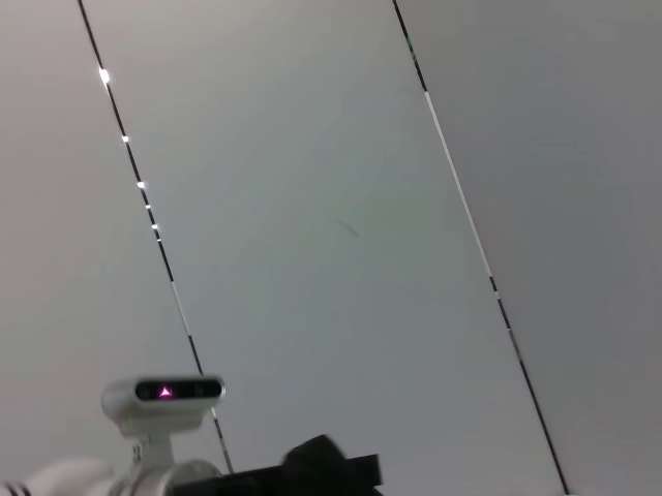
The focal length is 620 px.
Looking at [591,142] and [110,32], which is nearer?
[591,142]

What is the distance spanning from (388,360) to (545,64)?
1.339ft

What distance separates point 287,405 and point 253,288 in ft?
0.50

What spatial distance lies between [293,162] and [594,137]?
0.36m

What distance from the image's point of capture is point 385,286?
831 mm

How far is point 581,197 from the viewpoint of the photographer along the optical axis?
0.71 m

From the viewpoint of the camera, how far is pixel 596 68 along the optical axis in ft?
2.20

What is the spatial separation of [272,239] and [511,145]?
0.32 metres

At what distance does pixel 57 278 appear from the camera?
0.75 m

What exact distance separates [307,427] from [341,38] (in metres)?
0.52

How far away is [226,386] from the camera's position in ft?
2.55

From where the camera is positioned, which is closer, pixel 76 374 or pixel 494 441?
pixel 76 374

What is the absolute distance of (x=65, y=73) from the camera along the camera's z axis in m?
0.78

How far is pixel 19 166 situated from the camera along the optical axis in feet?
2.47

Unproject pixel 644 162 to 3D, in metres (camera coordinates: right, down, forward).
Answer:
(0.311, -0.088, 0.640)

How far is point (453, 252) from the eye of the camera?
2.818 ft

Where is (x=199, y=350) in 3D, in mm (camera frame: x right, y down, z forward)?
(-171, 125, 773)

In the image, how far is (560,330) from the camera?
75.1 cm

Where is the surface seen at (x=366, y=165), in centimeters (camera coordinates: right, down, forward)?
(3.9, -11.3, 84.3)

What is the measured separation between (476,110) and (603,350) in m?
0.34

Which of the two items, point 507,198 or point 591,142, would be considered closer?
point 591,142
